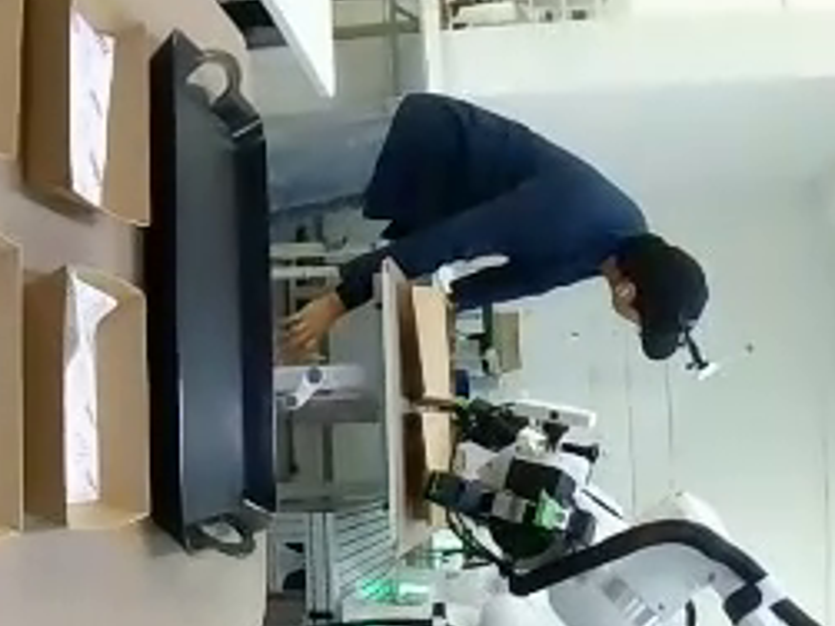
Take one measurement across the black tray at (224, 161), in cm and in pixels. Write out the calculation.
Real span ≈ 41.2 cm
Edge pixels: (201, 50), (214, 546)
Apparent span = sqrt((214 - 201)^2 + (546 - 50)^2) = 496 px
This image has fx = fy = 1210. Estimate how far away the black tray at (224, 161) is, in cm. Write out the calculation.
Depth = focal length * real span / apparent span = 1210 * 41.2 / 496 = 100.5 cm
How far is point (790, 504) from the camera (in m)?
4.640
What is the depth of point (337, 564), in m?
2.681
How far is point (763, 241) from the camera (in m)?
4.742
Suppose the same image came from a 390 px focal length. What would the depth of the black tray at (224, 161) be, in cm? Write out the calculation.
Depth = focal length * real span / apparent span = 390 * 41.2 / 496 = 32.4 cm
